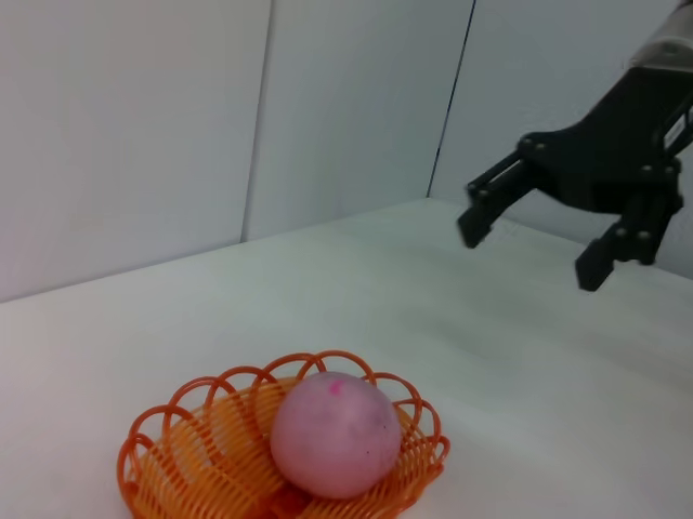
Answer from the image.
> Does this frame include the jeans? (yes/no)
no
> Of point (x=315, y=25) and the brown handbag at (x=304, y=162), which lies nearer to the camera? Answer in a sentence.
I can't tell, because I don't see any brown handbag.
> camera to point (x=110, y=65) distance pls
Answer in a sentence.
From the viewpoint of this photo, point (x=110, y=65) is 46.6 centimeters away.
